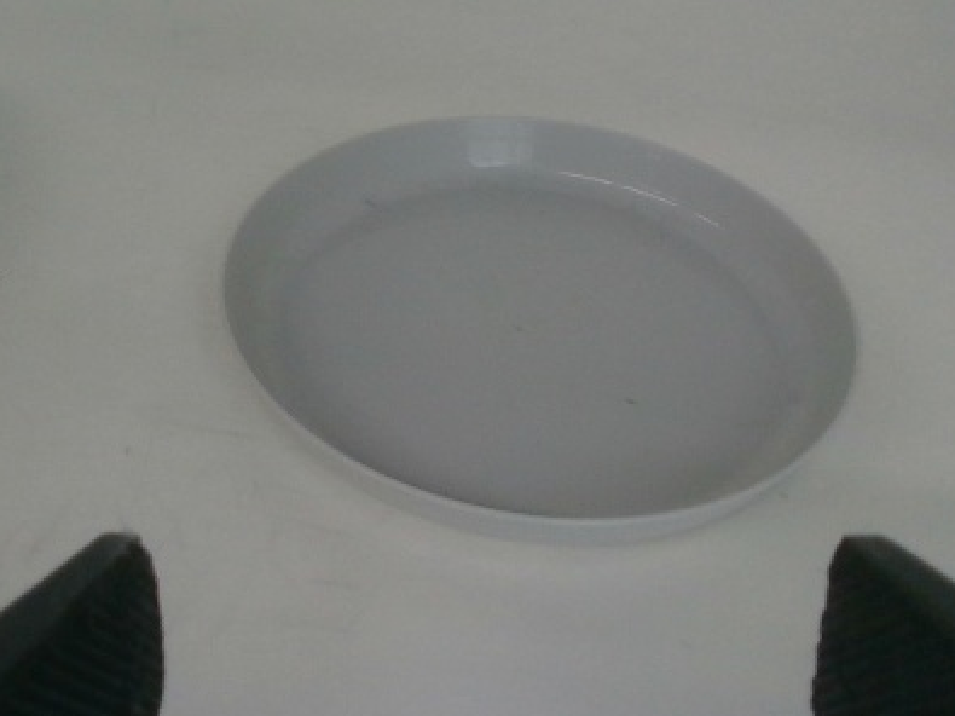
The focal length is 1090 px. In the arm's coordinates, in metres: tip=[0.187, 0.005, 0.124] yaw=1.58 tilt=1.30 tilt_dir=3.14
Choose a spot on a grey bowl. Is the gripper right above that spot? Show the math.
Grey bowl: pixel (540, 330)
Spot straight below the gripper: below the image
Gap right in the image ~ 0.028 m
Gap up in the image ~ 0.188 m
Image right, in the arm's axes = (cos(yaw), sin(yaw)) = (cos(1.58), sin(1.58)) = (-0.009, 1.000)
Image up, in the arm's axes = (-sin(yaw), cos(yaw)) = (-1.000, -0.009)
Move = gap right * image right + gap up * image up = 0.028 * (-0.009, 1.000) + 0.188 * (-1.000, -0.009) = (-0.188, 0.026) m
New position = tip + move = (0.187, 0.005) + (-0.188, 0.026) = (-0.001, 0.031) m
Length of the move = sqrt((-0.188)**2 + 0.026**2) = 0.190 m
Lined up (within 0.02 m)? 0.190 >= 0.02, so no
